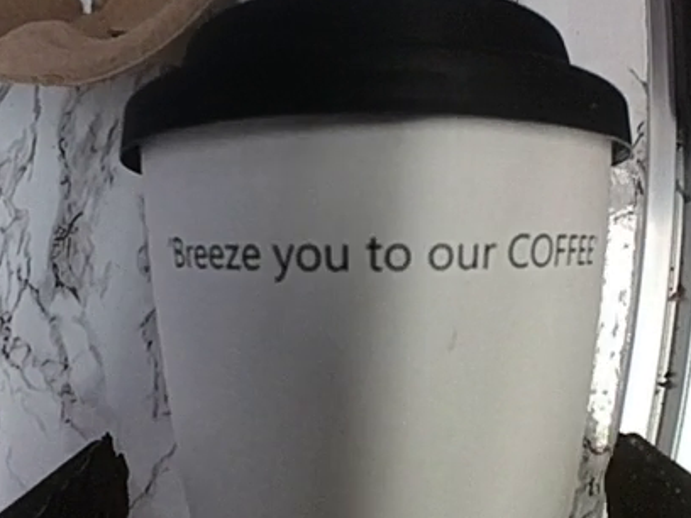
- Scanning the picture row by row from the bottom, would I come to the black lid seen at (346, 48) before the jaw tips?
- no
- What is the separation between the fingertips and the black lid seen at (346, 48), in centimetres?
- 7.4 centimetres
